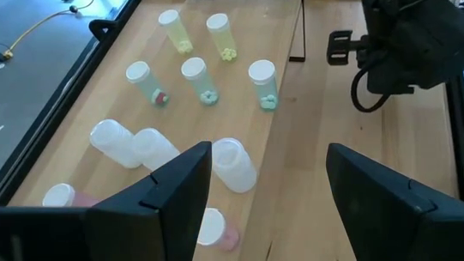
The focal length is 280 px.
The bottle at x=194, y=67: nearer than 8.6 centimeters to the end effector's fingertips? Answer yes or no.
No
